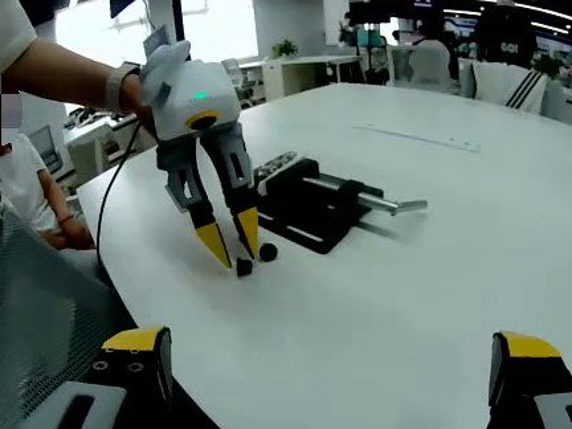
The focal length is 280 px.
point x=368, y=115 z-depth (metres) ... 0.700
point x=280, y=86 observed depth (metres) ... 3.804
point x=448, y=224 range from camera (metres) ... 0.290
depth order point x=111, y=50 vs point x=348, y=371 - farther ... point x=111, y=50
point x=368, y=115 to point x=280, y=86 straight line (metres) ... 3.504
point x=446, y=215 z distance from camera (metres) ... 0.305
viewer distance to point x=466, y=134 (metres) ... 0.528
